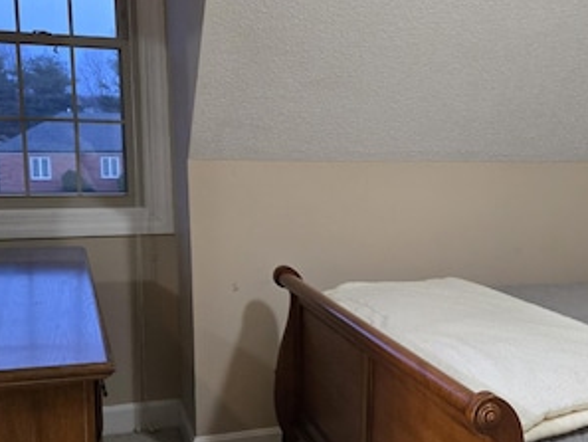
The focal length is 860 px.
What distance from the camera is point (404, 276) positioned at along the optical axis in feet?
10.9

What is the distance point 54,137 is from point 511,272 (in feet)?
6.11

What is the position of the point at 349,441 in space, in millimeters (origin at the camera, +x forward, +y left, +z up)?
(2392, -157, -621)

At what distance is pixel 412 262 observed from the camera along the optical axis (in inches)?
130

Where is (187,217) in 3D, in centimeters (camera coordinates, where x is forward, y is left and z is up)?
(314, 37, 1)

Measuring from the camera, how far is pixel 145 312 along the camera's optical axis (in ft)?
11.5

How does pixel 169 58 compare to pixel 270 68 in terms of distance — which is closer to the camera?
pixel 270 68

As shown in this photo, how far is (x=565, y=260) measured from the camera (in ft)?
11.5

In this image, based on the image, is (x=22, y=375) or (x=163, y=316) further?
(x=163, y=316)

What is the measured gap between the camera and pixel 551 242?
346 cm

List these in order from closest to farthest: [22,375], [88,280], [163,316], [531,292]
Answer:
[22,375]
[88,280]
[531,292]
[163,316]

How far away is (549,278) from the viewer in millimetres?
3490

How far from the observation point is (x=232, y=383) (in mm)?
3196

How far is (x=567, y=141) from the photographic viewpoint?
131 inches

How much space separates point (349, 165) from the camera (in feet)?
10.5

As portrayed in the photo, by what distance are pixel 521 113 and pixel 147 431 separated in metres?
1.94

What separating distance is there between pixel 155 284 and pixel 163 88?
0.77 metres

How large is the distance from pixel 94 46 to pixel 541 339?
84.3 inches

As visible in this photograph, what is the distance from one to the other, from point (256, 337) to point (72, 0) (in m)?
1.43

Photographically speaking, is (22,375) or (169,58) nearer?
(22,375)

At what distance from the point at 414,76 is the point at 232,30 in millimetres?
652

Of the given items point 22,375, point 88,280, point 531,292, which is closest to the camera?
point 22,375

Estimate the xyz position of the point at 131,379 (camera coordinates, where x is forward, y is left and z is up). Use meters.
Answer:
(3.52, 0.64, -0.64)
